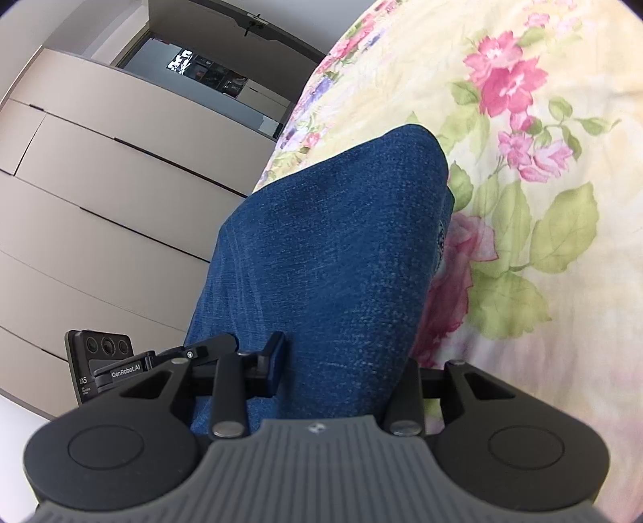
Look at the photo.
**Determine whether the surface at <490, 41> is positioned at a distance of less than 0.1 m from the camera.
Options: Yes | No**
No

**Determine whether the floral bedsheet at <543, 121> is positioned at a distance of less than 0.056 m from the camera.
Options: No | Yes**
No

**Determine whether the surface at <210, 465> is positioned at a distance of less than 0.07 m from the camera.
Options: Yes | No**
Yes

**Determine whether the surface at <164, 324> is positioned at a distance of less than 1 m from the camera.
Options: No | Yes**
No

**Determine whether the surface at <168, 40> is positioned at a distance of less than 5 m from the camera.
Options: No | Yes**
Yes

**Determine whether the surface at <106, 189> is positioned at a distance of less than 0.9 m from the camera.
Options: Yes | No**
No

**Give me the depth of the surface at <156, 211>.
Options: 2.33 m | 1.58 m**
1.58 m

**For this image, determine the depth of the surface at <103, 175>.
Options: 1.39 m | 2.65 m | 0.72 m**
1.39 m

